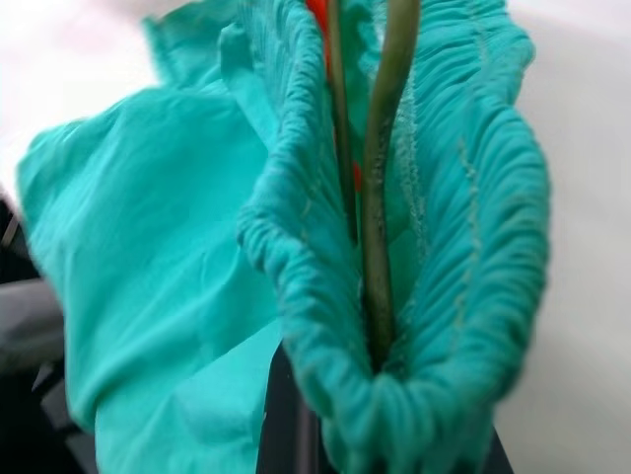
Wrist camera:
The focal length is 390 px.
depth to the surface at [178, 328] = 134mm
the surface at [376, 162] depth value = 78mm
the surface at [203, 115] z distance from camera = 178mm
distance between the surface at [178, 328] and the surface at [17, 43] = 277mm
farther one between the surface at [17, 43] and the surface at [586, 109] = the surface at [17, 43]
depth reading for the surface at [143, 161] = 168mm
